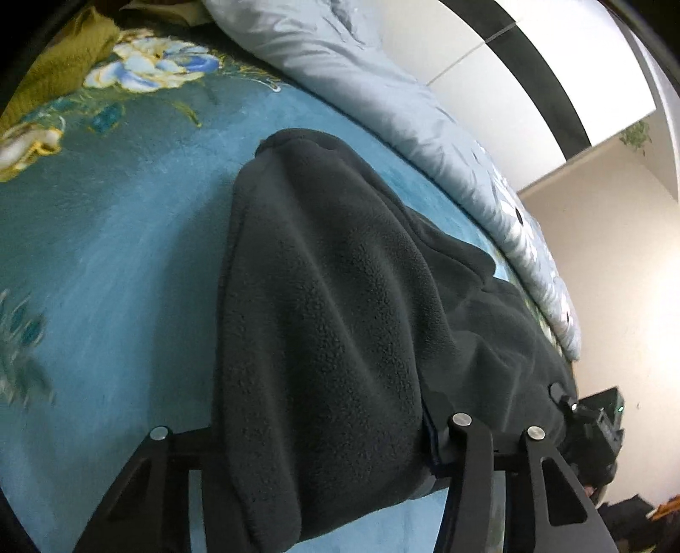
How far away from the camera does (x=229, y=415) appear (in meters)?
0.068

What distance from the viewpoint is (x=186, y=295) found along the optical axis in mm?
127

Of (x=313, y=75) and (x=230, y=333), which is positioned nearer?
(x=230, y=333)

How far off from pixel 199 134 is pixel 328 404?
0.232 m

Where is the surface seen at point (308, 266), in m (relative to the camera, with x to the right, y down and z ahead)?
(-0.013, -0.013, 0.098)

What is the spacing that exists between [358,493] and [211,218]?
173 mm

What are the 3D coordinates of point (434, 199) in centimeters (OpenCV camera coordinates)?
(15.1, -16.5, 39.1)

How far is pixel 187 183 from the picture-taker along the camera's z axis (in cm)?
14.9

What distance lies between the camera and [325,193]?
0.409 ft

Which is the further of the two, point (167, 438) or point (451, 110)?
point (451, 110)

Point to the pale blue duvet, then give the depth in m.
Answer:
(383, 98), 0.323 m

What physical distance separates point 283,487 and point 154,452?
0.042 m

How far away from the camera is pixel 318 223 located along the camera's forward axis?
0.119 m

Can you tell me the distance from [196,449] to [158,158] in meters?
0.195

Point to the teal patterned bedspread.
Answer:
(106,255)

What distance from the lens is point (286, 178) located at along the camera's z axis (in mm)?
127

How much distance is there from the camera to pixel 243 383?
7.5 cm

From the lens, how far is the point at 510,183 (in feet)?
4.850

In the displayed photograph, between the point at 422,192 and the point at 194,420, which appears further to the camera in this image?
the point at 422,192
